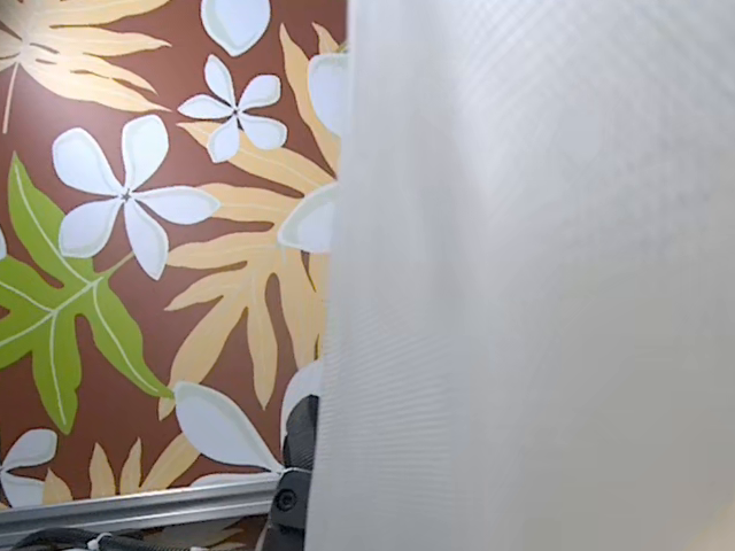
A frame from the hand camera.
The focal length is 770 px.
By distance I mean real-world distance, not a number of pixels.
### What's the straight distance from point (307, 185) over to point (156, 272)?
16.0 cm

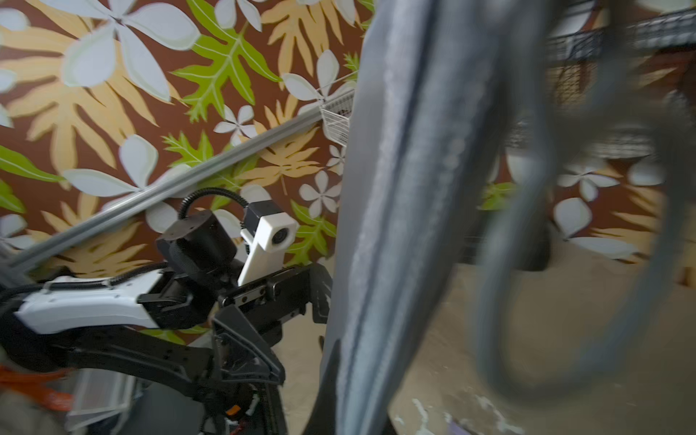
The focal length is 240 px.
### What's the straight distance from point (174, 357) over to point (58, 377)?
48.0 cm

